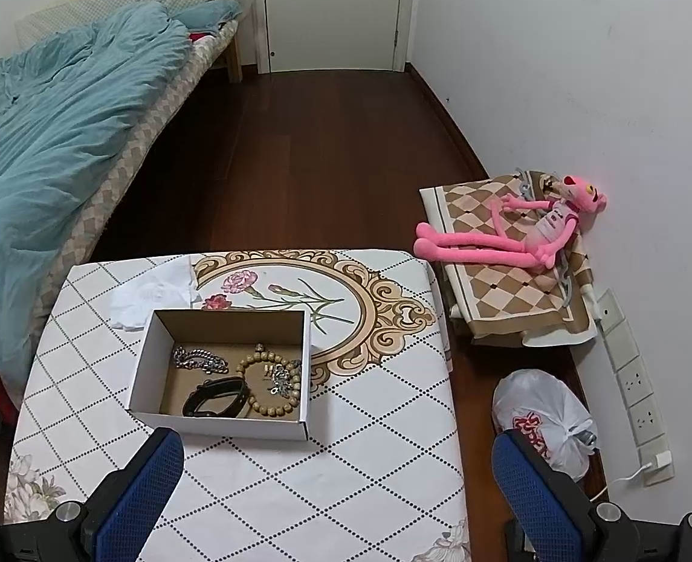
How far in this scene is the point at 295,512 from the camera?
31.3cm

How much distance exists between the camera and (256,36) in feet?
6.20

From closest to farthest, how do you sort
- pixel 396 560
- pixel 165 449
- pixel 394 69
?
pixel 165 449, pixel 396 560, pixel 394 69

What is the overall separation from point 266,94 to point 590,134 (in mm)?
1707

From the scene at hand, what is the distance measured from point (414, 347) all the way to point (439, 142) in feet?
4.66

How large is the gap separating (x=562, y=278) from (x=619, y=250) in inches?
6.92

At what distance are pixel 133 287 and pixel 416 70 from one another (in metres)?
2.18

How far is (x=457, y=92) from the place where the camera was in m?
1.50

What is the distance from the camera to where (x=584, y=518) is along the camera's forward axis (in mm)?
58

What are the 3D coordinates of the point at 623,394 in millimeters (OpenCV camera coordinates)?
(616, 227, 627)

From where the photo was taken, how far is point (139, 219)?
1218 mm

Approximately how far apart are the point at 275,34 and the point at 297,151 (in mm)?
1089

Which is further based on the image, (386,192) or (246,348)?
(386,192)

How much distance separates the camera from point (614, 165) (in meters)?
0.64

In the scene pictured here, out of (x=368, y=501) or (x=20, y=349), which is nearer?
(x=368, y=501)

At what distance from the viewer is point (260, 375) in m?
0.40

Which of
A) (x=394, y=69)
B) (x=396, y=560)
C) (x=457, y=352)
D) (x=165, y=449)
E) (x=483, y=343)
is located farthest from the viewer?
(x=394, y=69)

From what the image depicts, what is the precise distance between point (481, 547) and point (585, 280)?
65.8 cm

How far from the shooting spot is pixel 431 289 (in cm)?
50.3

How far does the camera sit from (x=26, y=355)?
15.12 inches

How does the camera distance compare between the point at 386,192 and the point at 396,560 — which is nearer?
the point at 396,560

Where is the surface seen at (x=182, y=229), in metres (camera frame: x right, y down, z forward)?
(-0.554, -0.186, 1.185)

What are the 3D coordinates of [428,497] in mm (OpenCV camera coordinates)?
(86, 217, 326)
